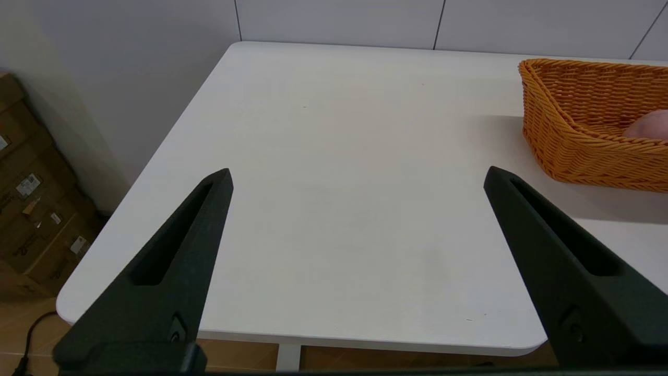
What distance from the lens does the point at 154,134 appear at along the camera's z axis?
34.42 inches

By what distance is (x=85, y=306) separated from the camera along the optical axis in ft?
0.892

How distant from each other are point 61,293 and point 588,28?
0.915 metres

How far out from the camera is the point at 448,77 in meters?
0.602

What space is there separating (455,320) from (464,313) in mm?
12

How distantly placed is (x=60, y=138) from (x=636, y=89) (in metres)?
1.255

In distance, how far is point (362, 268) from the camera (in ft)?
1.027

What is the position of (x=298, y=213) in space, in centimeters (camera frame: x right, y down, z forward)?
(-4.3, 2.2, 35.6)

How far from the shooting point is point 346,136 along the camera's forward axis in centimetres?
45.9

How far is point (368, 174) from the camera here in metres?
0.406

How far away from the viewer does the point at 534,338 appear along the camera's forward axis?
274 mm

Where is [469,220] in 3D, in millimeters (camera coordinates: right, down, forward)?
(141, 30, 362)

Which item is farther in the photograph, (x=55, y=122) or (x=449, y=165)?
(x=55, y=122)

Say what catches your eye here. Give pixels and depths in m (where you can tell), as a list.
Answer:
- pale pink peach (650, 127)
- wicker basket (569, 141): 0.342 m

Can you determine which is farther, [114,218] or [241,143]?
[241,143]

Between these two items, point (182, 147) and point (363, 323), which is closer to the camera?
point (363, 323)

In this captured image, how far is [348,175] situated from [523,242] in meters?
0.309

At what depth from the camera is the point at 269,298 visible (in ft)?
0.942
